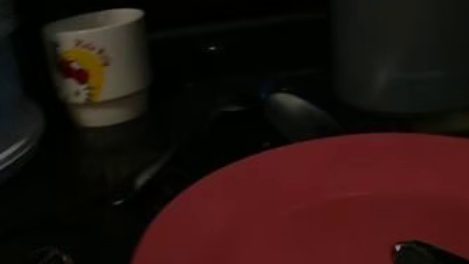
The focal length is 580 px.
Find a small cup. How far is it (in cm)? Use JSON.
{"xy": [96, 49], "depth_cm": 44.9}
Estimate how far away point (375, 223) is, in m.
0.29
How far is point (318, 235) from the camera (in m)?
0.28
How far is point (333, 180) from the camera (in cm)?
31.1
